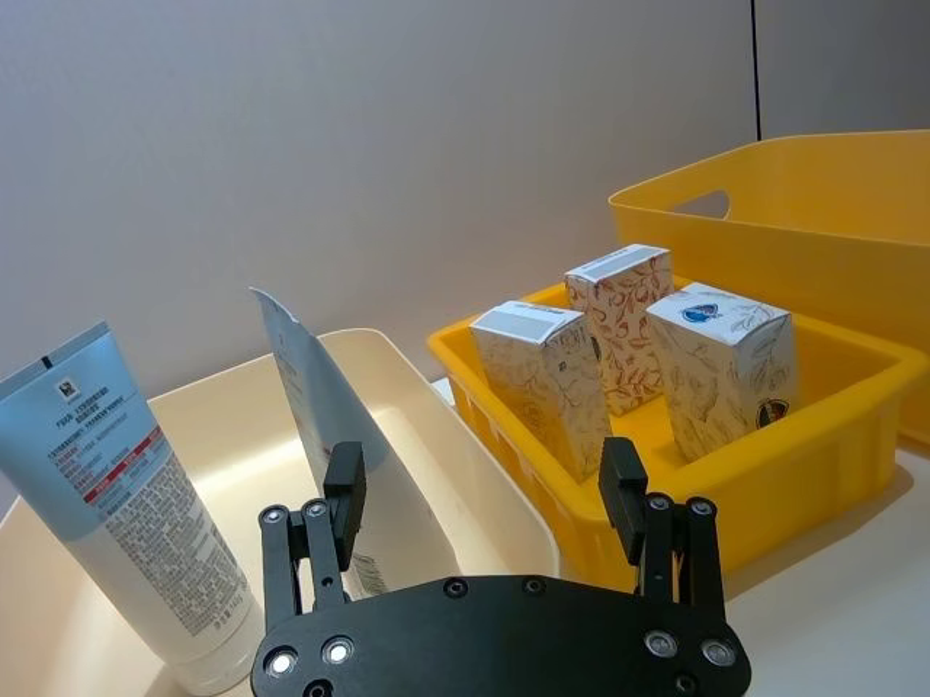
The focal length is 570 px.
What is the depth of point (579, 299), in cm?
37.1
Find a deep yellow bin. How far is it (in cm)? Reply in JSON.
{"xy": [821, 238], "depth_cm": 28.8}
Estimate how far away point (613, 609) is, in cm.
11.8
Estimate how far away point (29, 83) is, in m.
0.359
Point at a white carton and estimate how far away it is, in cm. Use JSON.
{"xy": [724, 344], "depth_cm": 25.0}
